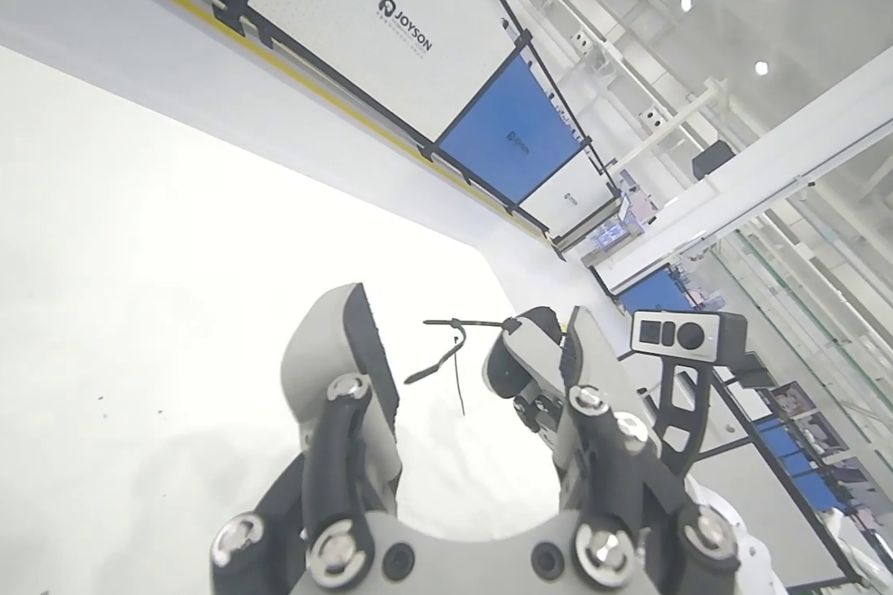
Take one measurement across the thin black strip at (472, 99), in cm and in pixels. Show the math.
Actual span ≈ 76.5 cm
Edge pixels: (435, 142), (529, 33)
Span in the image = √((529 - 435)² + (142 - 33)²) = 144 px
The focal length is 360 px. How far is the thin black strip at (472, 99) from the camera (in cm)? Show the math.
Depth = focal length · actual span / span in the image = 360 · 76.5 / 144 = 191.2 cm
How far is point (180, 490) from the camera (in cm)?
20.7
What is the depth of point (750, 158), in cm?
251.9
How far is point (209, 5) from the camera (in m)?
1.412
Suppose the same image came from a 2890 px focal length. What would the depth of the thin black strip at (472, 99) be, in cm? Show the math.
Depth = focal length · actual span / span in the image = 2890 · 76.5 / 144 = 1535.3 cm
